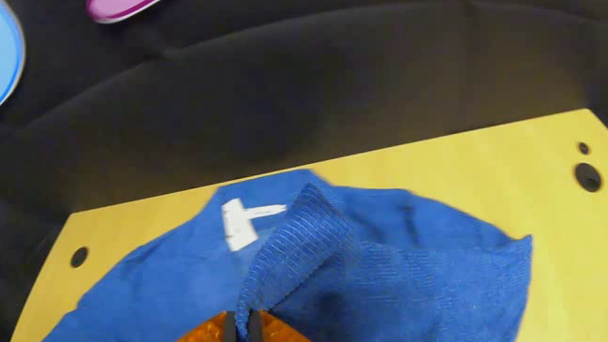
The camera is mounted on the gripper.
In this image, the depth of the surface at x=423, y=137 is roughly 16.9 in.
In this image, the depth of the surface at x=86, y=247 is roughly 18.1 in.
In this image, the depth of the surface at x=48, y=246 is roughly 24.4 in.
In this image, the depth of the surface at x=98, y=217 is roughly 20.6 in.
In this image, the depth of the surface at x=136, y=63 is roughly 11.4 in.
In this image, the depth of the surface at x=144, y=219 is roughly 18.8 in.
